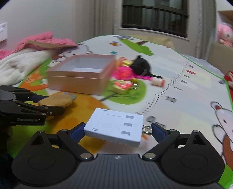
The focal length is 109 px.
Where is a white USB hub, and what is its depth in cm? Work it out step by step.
Position in the image: (114, 128)
Edge pixels: (87, 121), (142, 131)
Size in pixels = √((142 − 87)² + (131 − 121)²) = 56 px
Physical size ≈ 6.8 cm
Distance = focal length × physical size ÷ size in pixels = 109 × 6.8 ÷ 56 = 13.2 cm
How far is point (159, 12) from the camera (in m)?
1.563
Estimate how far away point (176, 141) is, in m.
0.072
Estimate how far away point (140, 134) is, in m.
0.117
